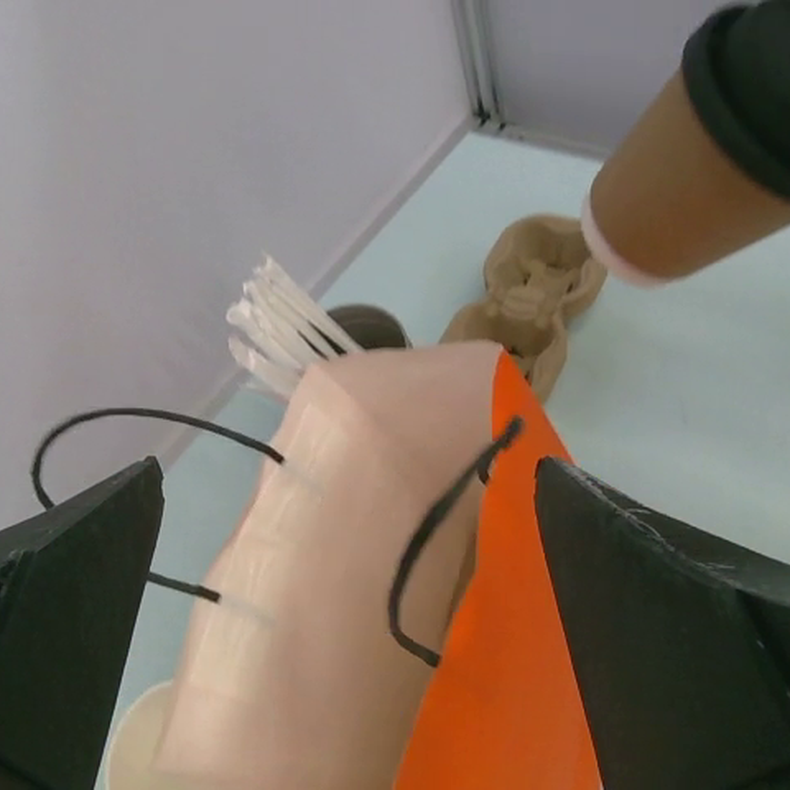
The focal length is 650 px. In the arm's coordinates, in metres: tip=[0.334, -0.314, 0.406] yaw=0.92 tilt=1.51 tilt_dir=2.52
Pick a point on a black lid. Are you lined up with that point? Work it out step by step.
Black lid: pixel (777, 69)
Where the gripper would land if it went straight down: (527, 729)
Error right in the image ~ 0.147 m
Error up in the image ~ 0.148 m
Image right, in the arm's axes = (cos(yaw), sin(yaw)) = (cos(0.92), sin(0.92)) = (0.606, 0.796)
Image up, in the arm's axes = (-sin(yaw), cos(yaw)) = (-0.796, 0.606)
Move = error right * image right + error up * image up = 0.147 * (0.606, 0.796) + 0.148 * (-0.796, 0.606) = (-0.029, 0.207) m
Target = tip + move = (0.334, -0.314) + (-0.029, 0.207) = (0.305, -0.107) m
Distance to move = sqrt((-0.029)**2 + 0.207**2) = 0.209 m
Lined up (within 0.02 m)? 0.209 >= 0.02, so no
